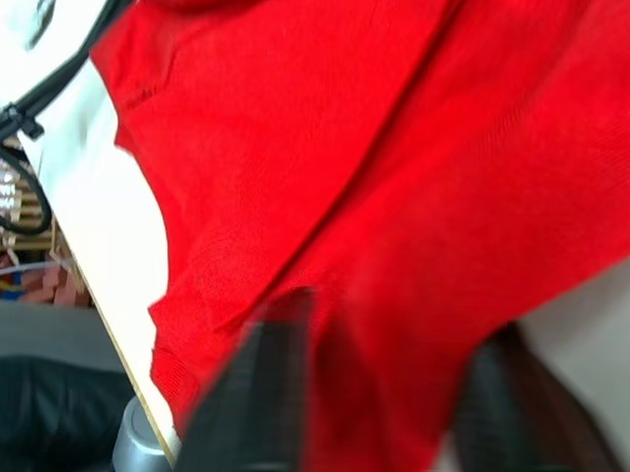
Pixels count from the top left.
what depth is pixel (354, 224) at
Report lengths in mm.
104 mm

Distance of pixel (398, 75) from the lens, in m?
0.105 m

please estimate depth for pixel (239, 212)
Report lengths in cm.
12.9 cm

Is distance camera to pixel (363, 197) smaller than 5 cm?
no

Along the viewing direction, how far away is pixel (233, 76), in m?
0.147 m

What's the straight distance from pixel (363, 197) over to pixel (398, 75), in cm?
2.7 cm

